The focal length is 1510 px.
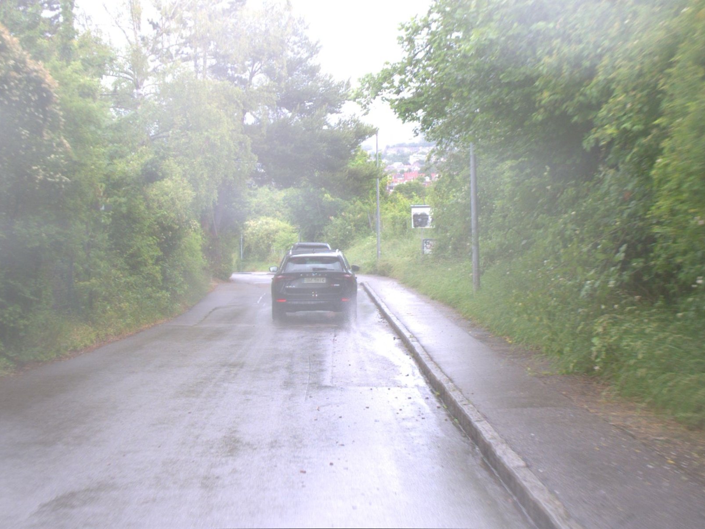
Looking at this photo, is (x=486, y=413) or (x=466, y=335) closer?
(x=486, y=413)

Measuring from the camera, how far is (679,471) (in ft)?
31.3

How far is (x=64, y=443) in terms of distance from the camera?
11663 millimetres

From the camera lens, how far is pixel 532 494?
355 inches

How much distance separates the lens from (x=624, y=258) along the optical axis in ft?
48.2

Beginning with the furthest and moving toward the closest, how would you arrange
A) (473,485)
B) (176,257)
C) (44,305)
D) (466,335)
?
(176,257)
(466,335)
(44,305)
(473,485)

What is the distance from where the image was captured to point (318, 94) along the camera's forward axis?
58674mm

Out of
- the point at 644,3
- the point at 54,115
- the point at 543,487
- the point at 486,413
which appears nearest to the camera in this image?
the point at 543,487

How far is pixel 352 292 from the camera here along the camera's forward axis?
97.7 feet

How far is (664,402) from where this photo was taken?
12545mm

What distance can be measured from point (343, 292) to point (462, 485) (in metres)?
19.6

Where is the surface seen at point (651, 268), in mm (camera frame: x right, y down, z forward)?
(2598, 35, 13171)

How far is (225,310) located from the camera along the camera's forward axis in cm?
3297

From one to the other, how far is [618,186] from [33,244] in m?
7.49

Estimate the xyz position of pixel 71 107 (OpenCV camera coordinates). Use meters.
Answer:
(-3.33, -1.85, 17.84)

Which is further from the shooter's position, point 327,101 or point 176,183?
point 327,101

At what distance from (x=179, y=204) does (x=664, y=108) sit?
22.0m

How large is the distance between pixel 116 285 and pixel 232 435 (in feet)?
39.0

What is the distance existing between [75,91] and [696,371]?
978 cm

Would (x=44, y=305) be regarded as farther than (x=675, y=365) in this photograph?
Yes

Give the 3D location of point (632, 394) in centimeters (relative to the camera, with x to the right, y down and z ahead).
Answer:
(234, 108, 1268)

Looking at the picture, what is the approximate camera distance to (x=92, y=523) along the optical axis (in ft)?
28.6

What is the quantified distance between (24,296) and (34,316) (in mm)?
588
